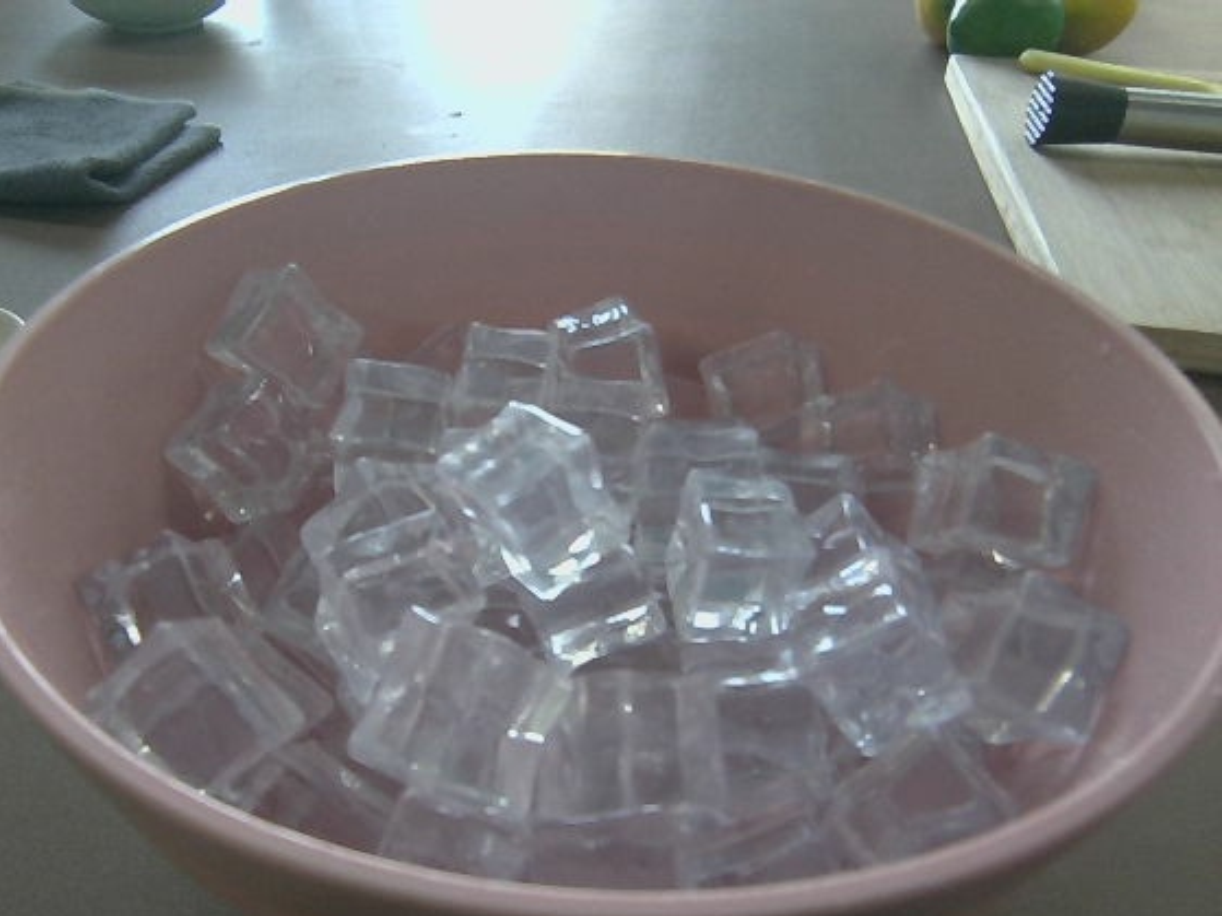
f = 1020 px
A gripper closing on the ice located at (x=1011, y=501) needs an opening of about 3.1cm.
